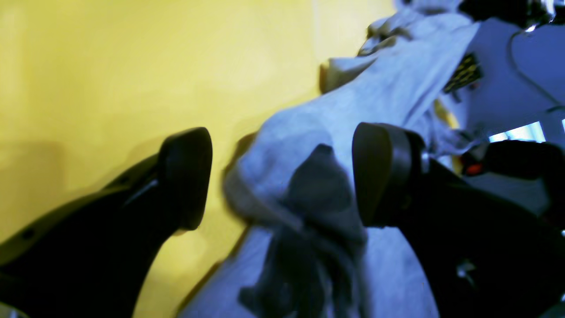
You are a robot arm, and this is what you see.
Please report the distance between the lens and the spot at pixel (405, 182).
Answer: 2.9 inches.
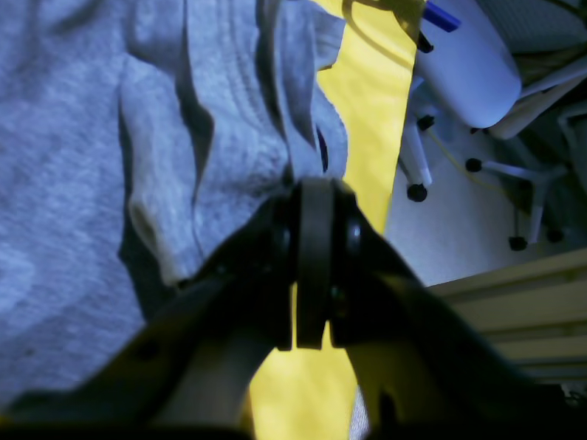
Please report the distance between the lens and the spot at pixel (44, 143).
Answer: 6.3 inches.
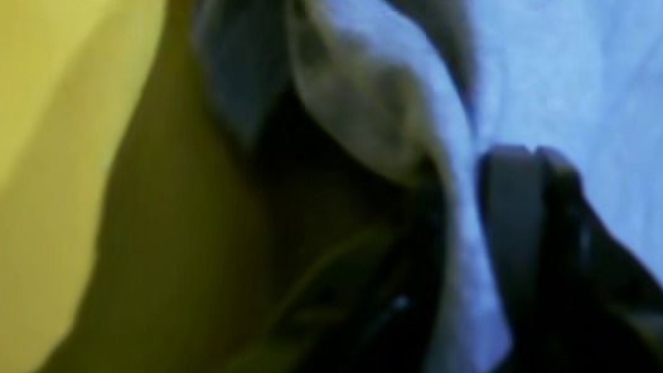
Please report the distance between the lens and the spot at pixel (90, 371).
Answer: 6.1 inches.
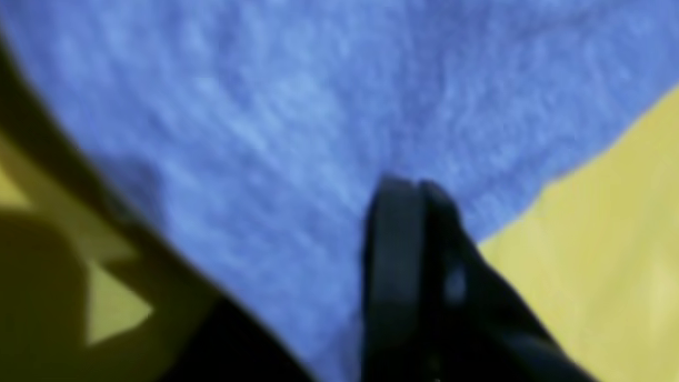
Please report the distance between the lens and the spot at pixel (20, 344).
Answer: 3.4 inches.
